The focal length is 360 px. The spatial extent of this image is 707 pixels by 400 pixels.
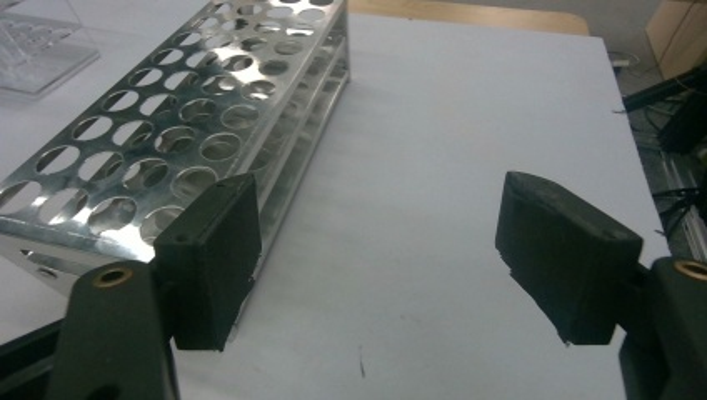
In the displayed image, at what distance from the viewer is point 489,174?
25.4 centimetres

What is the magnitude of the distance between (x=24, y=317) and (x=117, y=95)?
0.131 metres

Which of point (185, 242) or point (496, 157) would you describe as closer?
point (185, 242)

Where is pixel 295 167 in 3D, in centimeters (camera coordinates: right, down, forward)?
(-3.7, -2.1, 23.7)

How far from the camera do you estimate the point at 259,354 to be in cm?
18.0

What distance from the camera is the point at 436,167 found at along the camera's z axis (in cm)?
25.9

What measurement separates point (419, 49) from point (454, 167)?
0.538ft

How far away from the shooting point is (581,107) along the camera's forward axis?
0.971 feet

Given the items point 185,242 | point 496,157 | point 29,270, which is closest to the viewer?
point 185,242

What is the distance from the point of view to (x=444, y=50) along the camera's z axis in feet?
1.171

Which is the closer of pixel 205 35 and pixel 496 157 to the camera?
pixel 205 35

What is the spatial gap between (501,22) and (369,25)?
163 mm

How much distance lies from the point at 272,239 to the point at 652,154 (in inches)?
53.78

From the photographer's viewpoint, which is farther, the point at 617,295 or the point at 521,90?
the point at 521,90

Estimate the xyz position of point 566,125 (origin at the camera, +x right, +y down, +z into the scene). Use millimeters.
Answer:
(167, -58, 282)

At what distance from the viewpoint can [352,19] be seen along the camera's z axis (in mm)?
404

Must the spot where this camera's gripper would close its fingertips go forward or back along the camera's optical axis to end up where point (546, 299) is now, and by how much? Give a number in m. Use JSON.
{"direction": "back", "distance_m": 0.029}

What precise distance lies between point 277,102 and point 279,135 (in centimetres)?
2.4

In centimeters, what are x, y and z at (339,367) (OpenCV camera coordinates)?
(-0.7, 8.2, 17.6)

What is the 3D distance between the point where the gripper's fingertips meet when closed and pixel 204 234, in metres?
0.056

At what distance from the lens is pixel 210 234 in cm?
7.2

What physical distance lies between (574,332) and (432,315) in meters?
0.120

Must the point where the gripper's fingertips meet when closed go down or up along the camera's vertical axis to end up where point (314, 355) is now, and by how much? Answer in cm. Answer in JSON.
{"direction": "down", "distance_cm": 7.1}

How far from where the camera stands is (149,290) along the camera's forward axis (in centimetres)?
6.3

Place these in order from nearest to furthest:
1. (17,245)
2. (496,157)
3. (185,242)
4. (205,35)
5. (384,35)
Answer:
(185,242) → (17,245) → (205,35) → (496,157) → (384,35)

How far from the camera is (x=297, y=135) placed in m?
0.227

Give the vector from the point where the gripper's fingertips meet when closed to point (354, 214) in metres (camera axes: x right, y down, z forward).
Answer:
(-0.008, 0.003, 0.122)
